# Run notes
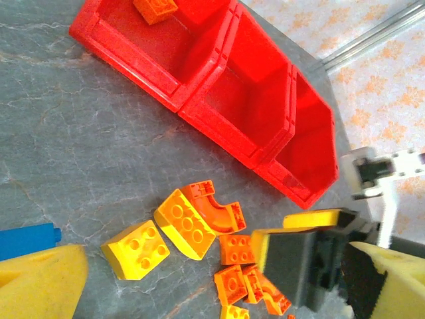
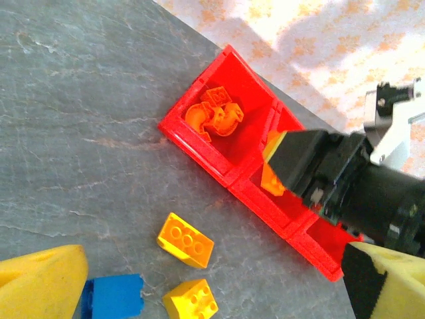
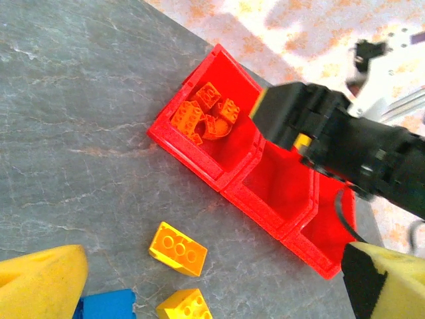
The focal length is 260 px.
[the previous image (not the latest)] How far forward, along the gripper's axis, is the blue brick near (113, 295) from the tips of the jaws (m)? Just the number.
0.068
